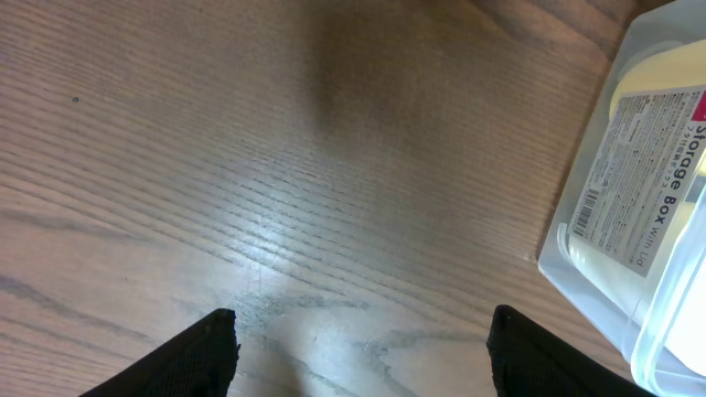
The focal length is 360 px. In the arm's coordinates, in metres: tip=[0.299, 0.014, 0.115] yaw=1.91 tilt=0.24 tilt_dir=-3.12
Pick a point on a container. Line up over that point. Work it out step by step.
Container: at (670, 27)
Spot straight below the gripper: (339, 210)
Offset right in the image ≈ 0.184 m
Offset up in the image ≈ 0.107 m
Image right, in the arm's axes = (cos(yaw), sin(yaw)) = (cos(1.91), sin(1.91)) = (-0.333, 0.943)
Image up, in the arm's axes = (-sin(yaw), cos(yaw)) = (-0.943, -0.333)
Move = offset right × image right + offset up × image up = 0.184 × (-0.333, 0.943) + 0.107 × (-0.943, -0.333) = (-0.162, 0.138) m
Goal = tip + move = (0.299, 0.014) + (-0.162, 0.138) = (0.137, 0.152) m
Length of the move = √((-0.162)² + 0.138²) = 0.213 m
Lined up before moving (within 0.02 m)? 0.213 ≥ 0.02, so no
